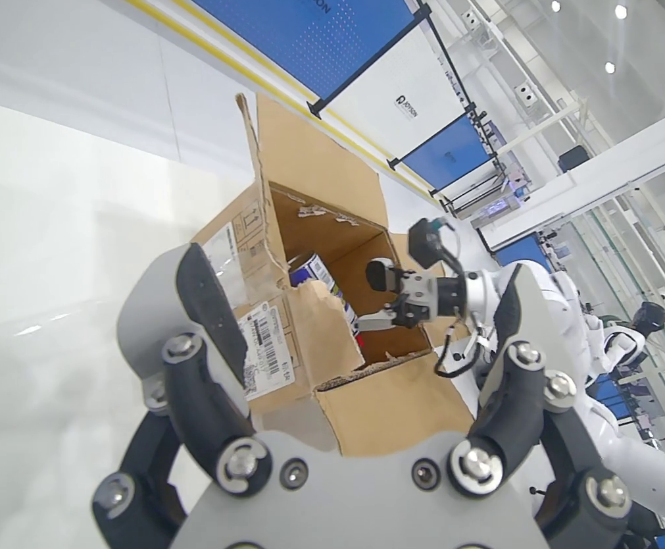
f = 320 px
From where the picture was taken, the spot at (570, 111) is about 5.699 metres away.
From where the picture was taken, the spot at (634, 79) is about 5.133 metres away.
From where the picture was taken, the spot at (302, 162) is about 0.419 metres away.
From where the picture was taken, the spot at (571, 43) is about 5.707 metres away.
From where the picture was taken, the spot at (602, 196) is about 5.086 metres away.
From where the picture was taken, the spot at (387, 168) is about 3.601 metres away.
